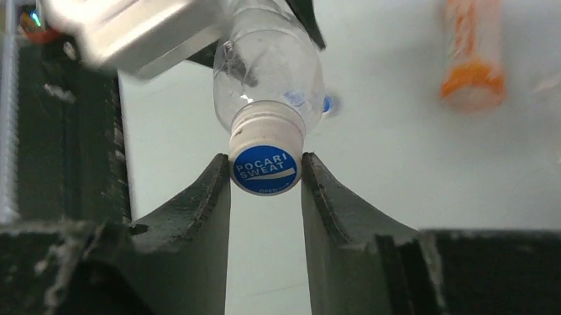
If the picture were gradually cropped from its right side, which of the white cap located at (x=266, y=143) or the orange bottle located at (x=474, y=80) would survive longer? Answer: the white cap
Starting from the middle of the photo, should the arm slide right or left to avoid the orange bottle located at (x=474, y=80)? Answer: left
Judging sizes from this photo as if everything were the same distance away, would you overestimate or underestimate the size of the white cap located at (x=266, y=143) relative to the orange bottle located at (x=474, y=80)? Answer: overestimate
